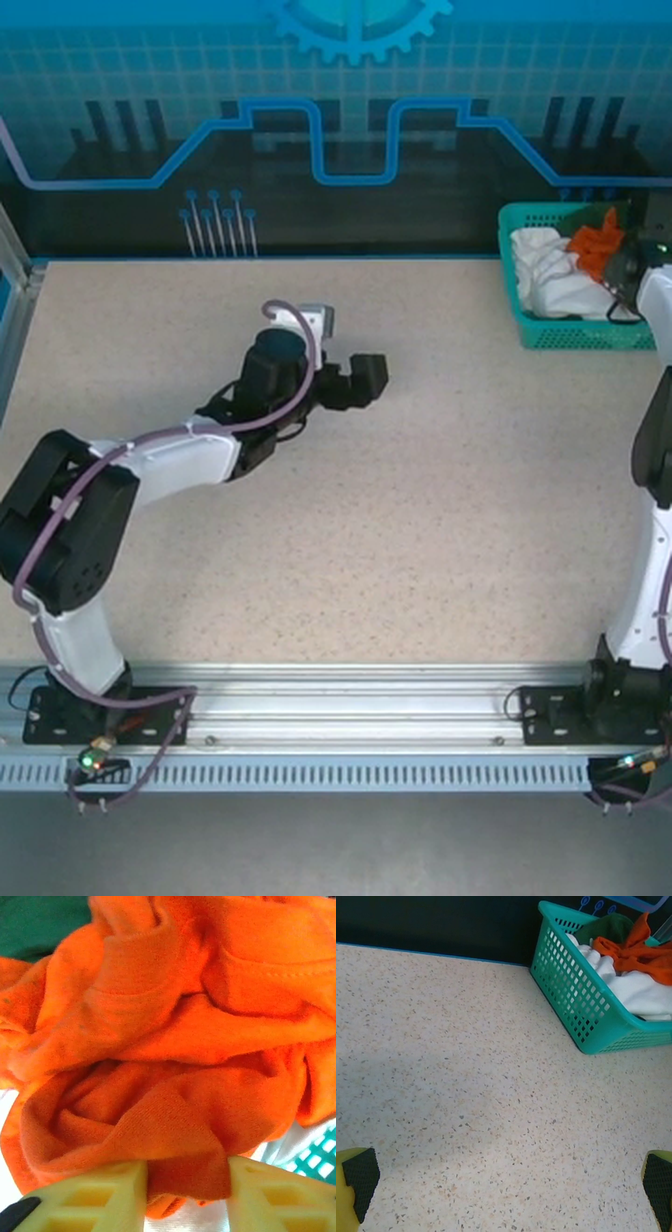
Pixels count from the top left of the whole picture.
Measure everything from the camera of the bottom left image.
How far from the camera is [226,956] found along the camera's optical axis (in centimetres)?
9.3

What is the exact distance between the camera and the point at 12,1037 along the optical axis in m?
0.141

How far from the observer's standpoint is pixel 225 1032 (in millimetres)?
103

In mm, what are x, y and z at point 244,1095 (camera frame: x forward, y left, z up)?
(100, -28, -12)

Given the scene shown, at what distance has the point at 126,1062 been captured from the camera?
0.374 feet

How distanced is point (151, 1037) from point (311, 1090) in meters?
0.074

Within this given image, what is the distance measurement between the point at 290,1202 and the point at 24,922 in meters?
0.203

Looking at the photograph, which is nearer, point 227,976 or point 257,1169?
point 257,1169

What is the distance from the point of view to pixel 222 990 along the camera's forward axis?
4.01 inches

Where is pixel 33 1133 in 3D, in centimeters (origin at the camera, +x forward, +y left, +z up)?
(9.7, 4.7, -2.4)

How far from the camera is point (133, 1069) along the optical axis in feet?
0.368

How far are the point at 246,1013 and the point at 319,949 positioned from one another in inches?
1.24

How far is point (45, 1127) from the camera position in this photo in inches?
3.96

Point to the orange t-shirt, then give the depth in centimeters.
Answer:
(188, 1036), 10.6 centimeters

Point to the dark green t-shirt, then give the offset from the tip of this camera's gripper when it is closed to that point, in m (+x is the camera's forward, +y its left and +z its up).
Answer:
[12,924], offset (0.082, 0.102, 0.123)

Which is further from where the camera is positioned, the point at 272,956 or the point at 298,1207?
the point at 272,956

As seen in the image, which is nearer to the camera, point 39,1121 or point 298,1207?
point 298,1207

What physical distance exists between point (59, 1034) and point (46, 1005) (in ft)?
0.114

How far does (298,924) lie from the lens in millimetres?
85
